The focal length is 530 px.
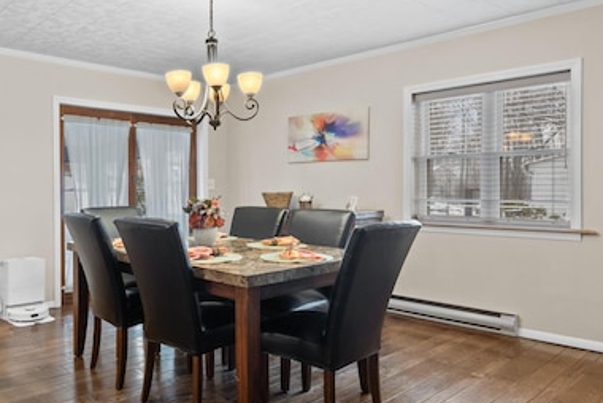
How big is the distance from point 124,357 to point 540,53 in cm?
345

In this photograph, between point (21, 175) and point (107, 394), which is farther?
point (21, 175)

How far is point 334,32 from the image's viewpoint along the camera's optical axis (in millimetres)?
4272

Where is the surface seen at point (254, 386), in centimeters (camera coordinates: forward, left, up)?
(224, 20, -78)

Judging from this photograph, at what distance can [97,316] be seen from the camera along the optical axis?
3.04 m

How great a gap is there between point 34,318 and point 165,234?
8.66 feet

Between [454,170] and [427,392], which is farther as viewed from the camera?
[454,170]

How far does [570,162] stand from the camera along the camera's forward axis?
13.0 feet

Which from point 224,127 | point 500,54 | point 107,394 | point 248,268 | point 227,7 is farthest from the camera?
point 224,127

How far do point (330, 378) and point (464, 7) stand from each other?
2748 millimetres

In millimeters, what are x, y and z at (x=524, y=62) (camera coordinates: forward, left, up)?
(4097, -1567, 993)

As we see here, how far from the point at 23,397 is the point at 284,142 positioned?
362 cm

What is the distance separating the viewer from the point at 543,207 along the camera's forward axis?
163 inches

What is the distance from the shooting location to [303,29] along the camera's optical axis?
13.6 feet

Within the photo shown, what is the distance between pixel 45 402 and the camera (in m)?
2.59

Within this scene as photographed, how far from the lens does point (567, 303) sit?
3985mm

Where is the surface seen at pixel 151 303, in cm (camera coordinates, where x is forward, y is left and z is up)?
(249, 72, -49)

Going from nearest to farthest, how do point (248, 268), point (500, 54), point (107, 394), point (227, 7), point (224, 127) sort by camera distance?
point (248, 268), point (107, 394), point (227, 7), point (500, 54), point (224, 127)

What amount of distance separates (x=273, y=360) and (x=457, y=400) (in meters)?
1.17

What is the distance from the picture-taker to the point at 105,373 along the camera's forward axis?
9.98ft

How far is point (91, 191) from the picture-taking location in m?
4.98

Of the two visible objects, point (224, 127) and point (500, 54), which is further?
point (224, 127)

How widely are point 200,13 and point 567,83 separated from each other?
2.57m
